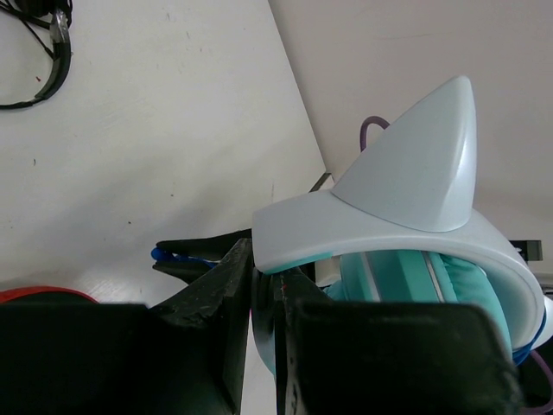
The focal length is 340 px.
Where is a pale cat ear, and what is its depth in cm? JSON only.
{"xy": [413, 177], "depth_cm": 10.2}
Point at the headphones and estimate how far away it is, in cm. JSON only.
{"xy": [28, 16], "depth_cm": 33.1}
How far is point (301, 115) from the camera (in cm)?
76.9
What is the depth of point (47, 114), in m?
0.35
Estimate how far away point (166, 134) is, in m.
0.47
